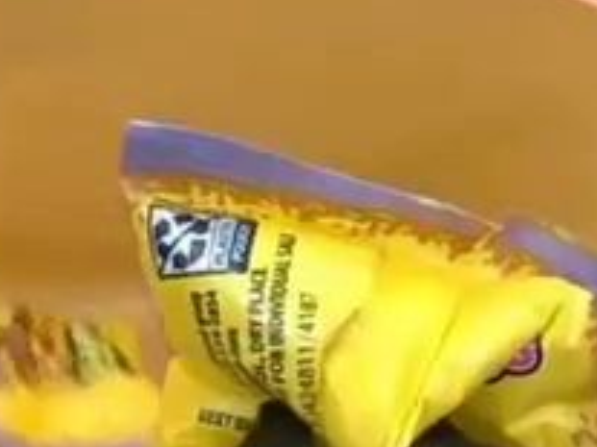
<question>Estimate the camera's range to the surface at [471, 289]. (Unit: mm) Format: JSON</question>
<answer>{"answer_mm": 98}</answer>
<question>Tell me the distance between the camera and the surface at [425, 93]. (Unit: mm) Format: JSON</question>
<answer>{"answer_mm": 239}</answer>
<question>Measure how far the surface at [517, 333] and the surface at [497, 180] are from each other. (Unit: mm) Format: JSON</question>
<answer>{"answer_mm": 169}</answer>
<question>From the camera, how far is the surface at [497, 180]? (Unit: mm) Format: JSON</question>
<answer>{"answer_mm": 259}</answer>
